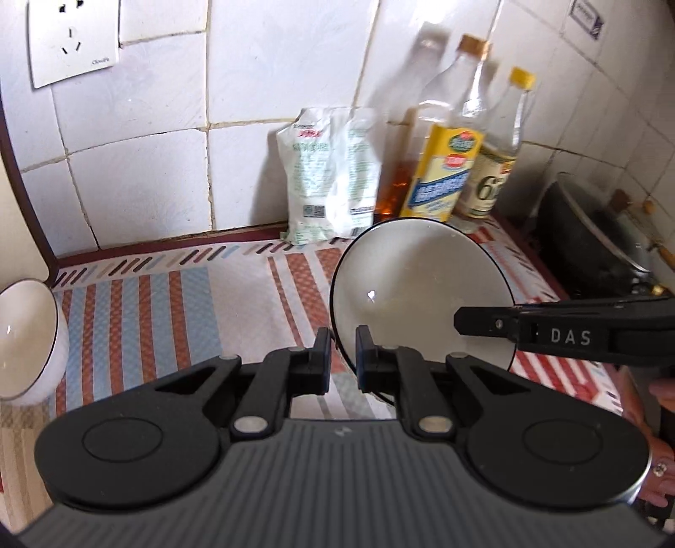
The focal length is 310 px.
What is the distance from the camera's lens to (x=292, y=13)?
206mm

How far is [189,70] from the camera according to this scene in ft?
0.69

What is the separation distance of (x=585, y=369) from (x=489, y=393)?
15.30 inches

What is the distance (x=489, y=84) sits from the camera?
0.33 m

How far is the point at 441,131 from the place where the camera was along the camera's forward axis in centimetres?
28.7

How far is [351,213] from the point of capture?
343 mm

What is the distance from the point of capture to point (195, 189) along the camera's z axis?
0.30m

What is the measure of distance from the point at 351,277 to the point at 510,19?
378mm

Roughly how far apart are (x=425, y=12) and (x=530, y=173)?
0.41m

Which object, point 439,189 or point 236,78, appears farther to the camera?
point 439,189

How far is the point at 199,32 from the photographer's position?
7.41 inches

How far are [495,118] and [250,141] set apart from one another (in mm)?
293

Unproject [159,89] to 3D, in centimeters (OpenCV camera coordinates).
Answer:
(-15.7, -14.9, 21.0)

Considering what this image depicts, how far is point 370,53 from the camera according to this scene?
261mm

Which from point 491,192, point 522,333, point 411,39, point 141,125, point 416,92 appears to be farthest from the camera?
point 491,192

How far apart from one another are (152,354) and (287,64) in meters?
0.29

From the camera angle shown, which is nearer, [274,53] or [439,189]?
[274,53]

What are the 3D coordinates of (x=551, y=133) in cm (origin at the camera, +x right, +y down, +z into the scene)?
(39.0, -23.4, 45.0)

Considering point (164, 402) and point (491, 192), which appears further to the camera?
point (491, 192)

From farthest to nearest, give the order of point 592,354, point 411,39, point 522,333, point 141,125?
point 411,39 → point 141,125 → point 522,333 → point 592,354

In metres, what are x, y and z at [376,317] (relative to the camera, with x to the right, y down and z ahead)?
(0.022, 0.034, 0.185)

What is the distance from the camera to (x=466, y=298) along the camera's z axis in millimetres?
189

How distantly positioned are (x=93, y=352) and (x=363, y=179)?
333 millimetres
